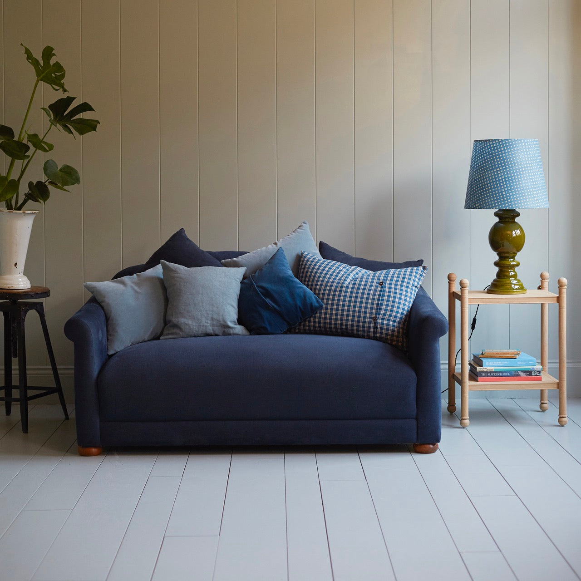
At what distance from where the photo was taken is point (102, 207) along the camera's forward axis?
3.79 meters

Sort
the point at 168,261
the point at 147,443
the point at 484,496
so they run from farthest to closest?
the point at 168,261 → the point at 147,443 → the point at 484,496

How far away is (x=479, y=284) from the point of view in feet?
12.7

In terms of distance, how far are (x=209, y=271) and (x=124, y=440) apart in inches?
36.6

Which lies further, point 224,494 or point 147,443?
point 147,443

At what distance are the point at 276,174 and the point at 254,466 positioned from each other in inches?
69.4

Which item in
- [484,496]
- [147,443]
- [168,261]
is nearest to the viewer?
[484,496]

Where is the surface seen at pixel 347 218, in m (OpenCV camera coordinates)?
(0.33, -0.43, 3.83)

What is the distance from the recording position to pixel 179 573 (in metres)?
1.90

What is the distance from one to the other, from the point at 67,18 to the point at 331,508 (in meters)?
3.03

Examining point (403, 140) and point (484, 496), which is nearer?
point (484, 496)

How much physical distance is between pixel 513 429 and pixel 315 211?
1.62 meters

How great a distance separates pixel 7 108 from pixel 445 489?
3.12 meters

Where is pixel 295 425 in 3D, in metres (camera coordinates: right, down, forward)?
(0.02, 0.60, 2.89)

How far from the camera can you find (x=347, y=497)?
95.9 inches

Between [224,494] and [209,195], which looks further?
[209,195]

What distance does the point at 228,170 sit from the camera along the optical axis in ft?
12.4

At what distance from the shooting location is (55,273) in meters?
3.83

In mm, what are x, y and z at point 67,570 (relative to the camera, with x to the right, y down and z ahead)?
(-662, 833, 1922)

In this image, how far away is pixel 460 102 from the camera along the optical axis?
3.76 metres

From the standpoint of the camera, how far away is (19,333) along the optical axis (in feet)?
10.7

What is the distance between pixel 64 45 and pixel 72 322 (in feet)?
5.84

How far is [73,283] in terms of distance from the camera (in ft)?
12.6
